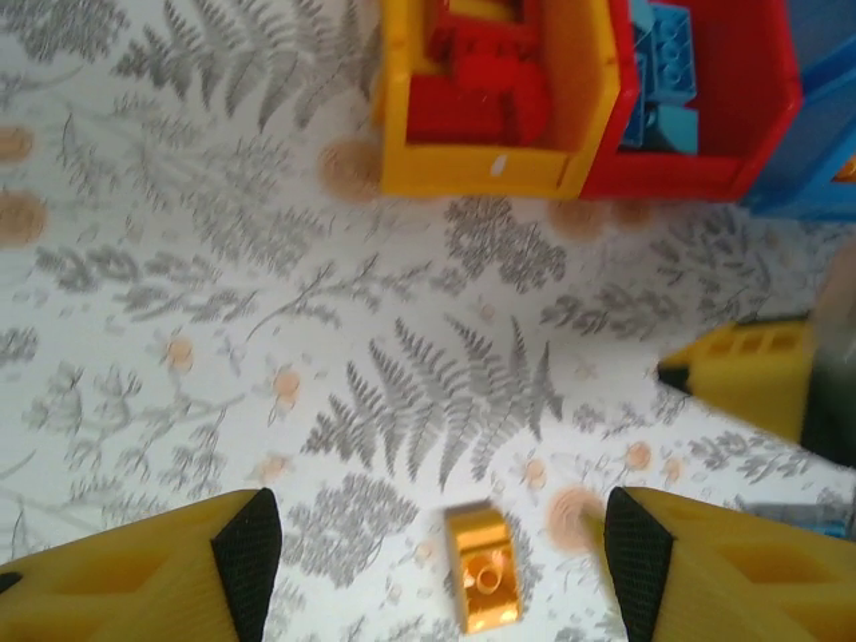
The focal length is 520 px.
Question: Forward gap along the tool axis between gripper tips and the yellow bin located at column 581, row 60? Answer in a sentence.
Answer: Along the gripper's pointing direction, the yellow bin located at column 581, row 60 lies ahead of the fingertips by 24.8 centimeters.

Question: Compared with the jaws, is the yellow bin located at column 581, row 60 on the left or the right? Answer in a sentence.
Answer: The yellow bin located at column 581, row 60 is positioned to the gripper's right.

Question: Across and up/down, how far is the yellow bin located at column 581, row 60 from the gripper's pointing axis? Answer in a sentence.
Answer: The sideways and vertical offset from the gripper's axis to the yellow bin located at column 581, row 60 is 7.9 centimeters right and 7.7 centimeters up.

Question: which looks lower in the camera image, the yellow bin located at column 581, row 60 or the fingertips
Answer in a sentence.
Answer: The fingertips are lower in the camera image.

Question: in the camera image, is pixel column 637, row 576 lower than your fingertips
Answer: Yes.

